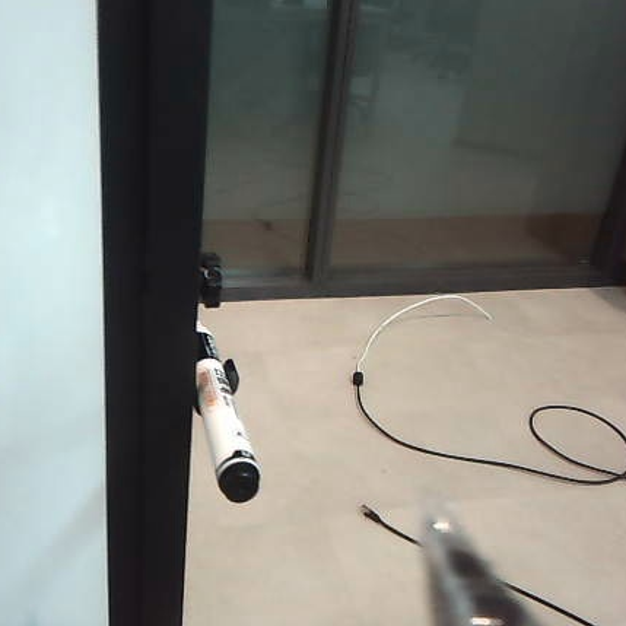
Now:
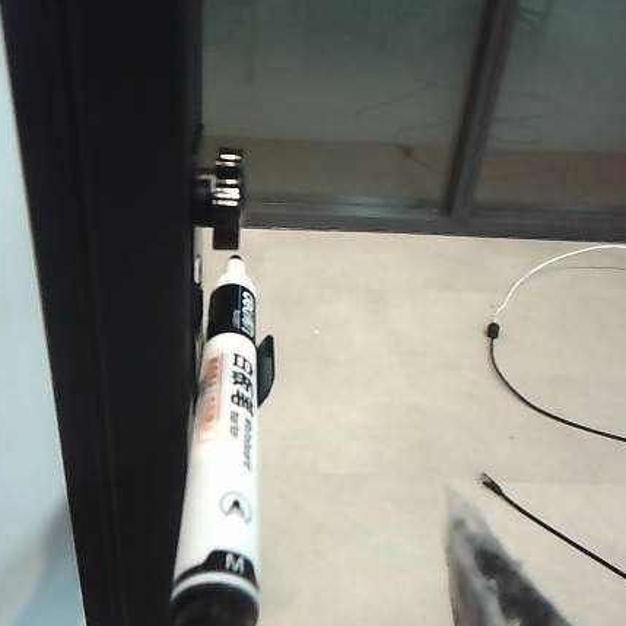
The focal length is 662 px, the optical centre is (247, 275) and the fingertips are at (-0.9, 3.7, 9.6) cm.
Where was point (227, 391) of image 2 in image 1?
[217, 387]
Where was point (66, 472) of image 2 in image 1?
[107, 462]
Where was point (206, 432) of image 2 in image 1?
[211, 406]
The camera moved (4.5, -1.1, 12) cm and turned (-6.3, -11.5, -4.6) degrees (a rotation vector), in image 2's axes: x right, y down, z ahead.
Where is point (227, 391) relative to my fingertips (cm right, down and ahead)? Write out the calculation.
In image 1: (217, 387)
Lens distortion: small
Without the rotation = (217, 387) rotated by (6.3, 11.5, 4.6) degrees = (344, 316)
Parallax in x = 344 - 227 = 117 px
Pixels from centre = 344 - 247 = 97 px
Depth = (focal length * move right - pixels from centre * move ahead) / parallax = (662 * 4.5 - 97 * 12) / 117 = (2979 - 1164) / 117 = 1815 / 117 = 15.5 cm
Right of the camera = (x - centre x) * depth / focal length = (227 - 247) * 15.5 / 662 = -0.5 cm
Down from the camera = (y - centre y) * depth / focal length = (391 - 275) * 15.5 / 662 = 2.7 cm
Offset = (right, down, depth) - fingertips = (-0.5, 2.7, 15.5) - (-0.9, 3.7, 9.6) = (0.4, -1.0, 5.9) cm
Would the fingertips close on that exact spot? no
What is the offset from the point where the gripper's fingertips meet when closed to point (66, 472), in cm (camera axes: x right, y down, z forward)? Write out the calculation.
In image 1: (107, 462)
Lens distortion: small
Without the rotation = (107, 462) rotated by (6.3, 11.5, 4.6) degrees = (233, 376)
Parallax in x = 233 - 66 = 167 px
Pixels from centre = 233 - 247 = -14 px
Depth = (focal length * move right - pixels from centre * move ahead) / parallax = (662 * 4.5 - (-14) * 12) / 167 = (2979 - (-168)) / 167 = 3147 / 167 = 18.8 cm
Right of the camera = (x - centre x) * depth / focal length = (66 - 247) * 18.8 / 662 = -5.1 cm
Down from the camera = (y - centre y) * depth / focal length = (472 - 275) * 18.8 / 662 = 5.6 cm
Offset = (right, down, depth) - fingertips = (-5.1, 5.6, 18.8) - (-0.9, 3.7, 9.6) = (-4.2, 1.9, 9.2) cm
Would the fingertips close on that exact spot? no
